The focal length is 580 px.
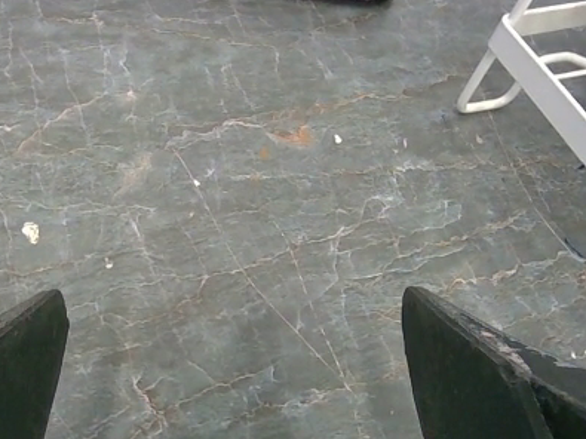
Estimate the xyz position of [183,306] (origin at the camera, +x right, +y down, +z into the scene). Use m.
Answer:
(-0.042, 0.033, 0.217)

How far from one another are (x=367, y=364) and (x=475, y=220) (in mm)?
90

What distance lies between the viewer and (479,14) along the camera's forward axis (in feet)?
1.165

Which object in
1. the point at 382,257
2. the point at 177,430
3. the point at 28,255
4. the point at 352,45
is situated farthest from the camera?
the point at 352,45

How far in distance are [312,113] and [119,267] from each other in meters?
0.123

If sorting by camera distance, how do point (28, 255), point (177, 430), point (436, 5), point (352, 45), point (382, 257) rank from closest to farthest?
point (177, 430) → point (28, 255) → point (382, 257) → point (352, 45) → point (436, 5)

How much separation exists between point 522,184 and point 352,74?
0.100m

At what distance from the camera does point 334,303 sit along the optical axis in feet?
0.754

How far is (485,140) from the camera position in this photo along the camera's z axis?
0.971 feet

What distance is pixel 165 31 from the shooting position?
0.984 ft

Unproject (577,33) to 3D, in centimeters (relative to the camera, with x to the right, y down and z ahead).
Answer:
(16.8, -11.1, 35.9)

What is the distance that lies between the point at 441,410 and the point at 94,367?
0.126 metres

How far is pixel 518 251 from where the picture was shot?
261mm

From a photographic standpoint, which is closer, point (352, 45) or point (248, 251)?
point (248, 251)

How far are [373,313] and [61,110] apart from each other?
16.6 centimetres

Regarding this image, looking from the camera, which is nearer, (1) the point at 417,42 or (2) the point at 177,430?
(2) the point at 177,430

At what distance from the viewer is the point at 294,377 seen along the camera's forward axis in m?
0.210

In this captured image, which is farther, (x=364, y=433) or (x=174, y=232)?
(x=174, y=232)

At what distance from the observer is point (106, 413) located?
0.624 ft

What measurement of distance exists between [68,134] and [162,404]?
12.9cm

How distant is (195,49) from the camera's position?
296mm

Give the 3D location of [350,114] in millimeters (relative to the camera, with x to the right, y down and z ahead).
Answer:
(28, -51, 289)

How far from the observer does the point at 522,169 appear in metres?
0.289
